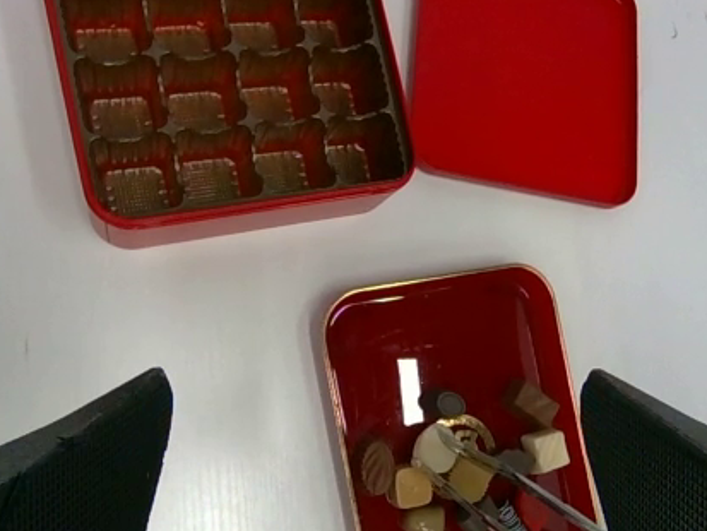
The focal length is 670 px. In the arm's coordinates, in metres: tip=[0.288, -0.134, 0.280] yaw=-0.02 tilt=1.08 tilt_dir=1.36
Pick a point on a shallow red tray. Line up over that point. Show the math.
Shallow red tray: at (440, 322)
Going straight down, the gripper lands at: (225, 412)
Error right in the image ≈ 0.137 m
Error up in the image ≈ 0.059 m
Image right, in the arm's axes = (cos(yaw), sin(yaw)) = (cos(-0.02), sin(-0.02)) = (1.000, -0.020)
Image up, in the arm's axes = (-sin(yaw), cos(yaw)) = (0.020, 1.000)
Move = error right × image right + error up × image up = 0.137 × (1.000, -0.020) + 0.059 × (0.020, 1.000) = (0.138, 0.056) m
Target = tip + move = (0.288, -0.134) + (0.138, 0.056) = (0.426, -0.078) m
Length of the move = √(0.138² + 0.056²) = 0.149 m
Lined up before the move (within 0.02 m)? 0.149 ≥ 0.02, so no
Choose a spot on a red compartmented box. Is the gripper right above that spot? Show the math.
Red compartmented box: at (235, 211)
Going straight down, the gripper lands at: (225, 412)
Error right in the image ≈ -0.006 m
Error up in the image ≈ 0.104 m
Image right, in the arm's axes = (cos(yaw), sin(yaw)) = (cos(-0.02), sin(-0.02)) = (1.000, -0.020)
Image up, in the arm's axes = (-sin(yaw), cos(yaw)) = (0.020, 1.000)
Move = error right × image right + error up × image up = -0.006 × (1.000, -0.020) + 0.104 × (0.020, 1.000) = (-0.004, 0.104) m
Target = tip + move = (0.288, -0.134) + (-0.004, 0.104) = (0.284, -0.030) m
Length of the move = √((-0.004)² + 0.104²) = 0.104 m
Lined up (within 0.02 m)? 0.104 ≥ 0.02, so no
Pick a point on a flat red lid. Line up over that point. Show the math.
Flat red lid: at (522, 65)
Going straight down, the gripper lands at: (225, 412)
Error right in the image ≈ 0.201 m
Error up in the image ≈ 0.250 m
Image right, in the arm's axes = (cos(yaw), sin(yaw)) = (cos(-0.02), sin(-0.02)) = (1.000, -0.020)
Image up, in the arm's axes = (-sin(yaw), cos(yaw)) = (0.020, 1.000)
Move = error right × image right + error up × image up = 0.201 × (1.000, -0.020) + 0.250 × (0.020, 1.000) = (0.206, 0.246) m
Target = tip + move = (0.288, -0.134) + (0.206, 0.246) = (0.494, 0.112) m
Length of the move = √(0.206² + 0.246²) = 0.321 m
Lined up before the move (within 0.02 m)? 0.321 ≥ 0.02, so no
